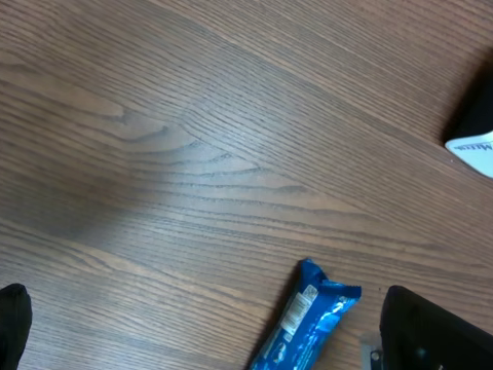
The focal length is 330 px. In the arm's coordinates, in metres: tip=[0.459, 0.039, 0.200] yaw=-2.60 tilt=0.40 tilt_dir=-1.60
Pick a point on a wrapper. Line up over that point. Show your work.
Wrapper: pixel (303, 324)
Where the gripper would land: (148, 194)
Gap right in the image ≈ 0.143 m
Gap up in the image ≈ -0.123 m
Image right, in the arm's axes = (cos(yaw), sin(yaw)) = (cos(-2.60), sin(-2.60)) = (-0.857, -0.516)
Image up, in the arm's axes = (-sin(yaw), cos(yaw)) = (0.516, -0.857)
Move = gap right × image right + gap up × image up = 0.143 × (-0.857, -0.516) + (-0.123) × (0.516, -0.857) = (-0.186, 0.032) m
Goal = tip + move = (0.459, 0.039) + (-0.186, 0.032) = (0.273, 0.071) m
Distance to move = √((-0.186)² + 0.032²) = 0.189 m
Already lined up (within 0.02 m)? 0.189 ≥ 0.02, so no
